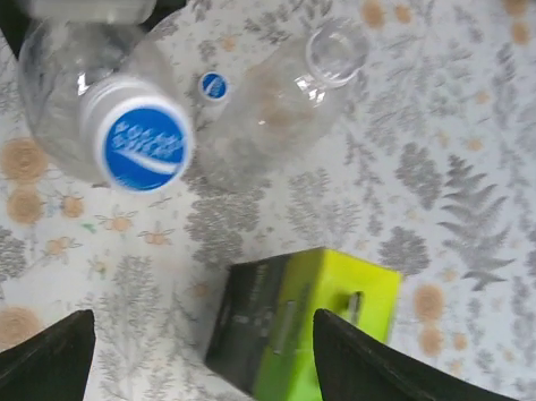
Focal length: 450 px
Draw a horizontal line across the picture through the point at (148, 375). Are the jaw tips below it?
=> no
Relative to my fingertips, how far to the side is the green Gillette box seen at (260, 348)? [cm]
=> right by 3.6 centimeters
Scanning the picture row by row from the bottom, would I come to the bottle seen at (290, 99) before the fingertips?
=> no
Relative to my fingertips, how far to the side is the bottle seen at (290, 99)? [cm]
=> right by 5.0 centimeters
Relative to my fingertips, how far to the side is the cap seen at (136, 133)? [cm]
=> left by 1.8 centimeters
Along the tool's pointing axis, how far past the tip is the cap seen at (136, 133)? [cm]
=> roughly 2.6 centimeters
